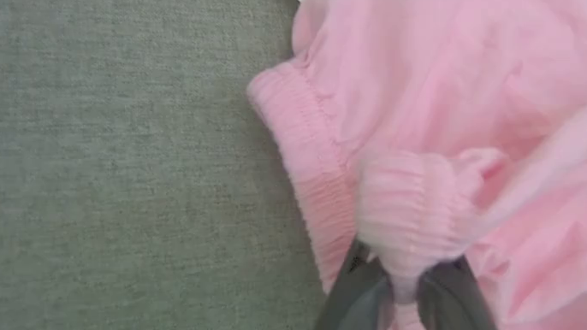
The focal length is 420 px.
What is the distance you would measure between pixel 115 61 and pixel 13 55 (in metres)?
0.028

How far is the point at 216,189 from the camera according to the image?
151 millimetres

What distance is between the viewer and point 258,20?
17.2 cm

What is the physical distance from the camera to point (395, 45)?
0.551 ft

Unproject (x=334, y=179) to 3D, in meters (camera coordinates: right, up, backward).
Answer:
(0.014, -0.005, -0.142)

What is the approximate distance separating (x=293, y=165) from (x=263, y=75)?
3.3 centimetres

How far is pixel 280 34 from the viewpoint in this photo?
17.2cm

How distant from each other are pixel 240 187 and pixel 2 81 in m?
0.076

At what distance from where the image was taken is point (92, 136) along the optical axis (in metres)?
0.147

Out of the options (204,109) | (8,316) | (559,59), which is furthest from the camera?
(559,59)

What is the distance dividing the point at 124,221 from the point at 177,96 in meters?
0.045

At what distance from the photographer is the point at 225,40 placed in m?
0.166

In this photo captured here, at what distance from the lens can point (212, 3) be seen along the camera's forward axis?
0.169m

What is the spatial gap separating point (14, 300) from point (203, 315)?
5.0 centimetres

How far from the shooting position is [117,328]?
13.5cm

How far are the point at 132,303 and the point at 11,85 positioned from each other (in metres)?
0.075

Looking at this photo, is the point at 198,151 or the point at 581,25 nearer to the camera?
the point at 198,151

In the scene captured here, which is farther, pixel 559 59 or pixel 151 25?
pixel 559 59

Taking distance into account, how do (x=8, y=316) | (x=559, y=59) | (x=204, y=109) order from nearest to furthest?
1. (x=8, y=316)
2. (x=204, y=109)
3. (x=559, y=59)

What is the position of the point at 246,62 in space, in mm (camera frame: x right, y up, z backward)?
(-17, 38, -166)

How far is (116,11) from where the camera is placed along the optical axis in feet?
0.523

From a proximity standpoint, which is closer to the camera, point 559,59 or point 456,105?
point 456,105

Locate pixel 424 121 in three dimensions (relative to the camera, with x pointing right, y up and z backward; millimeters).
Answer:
(53, 18, -167)
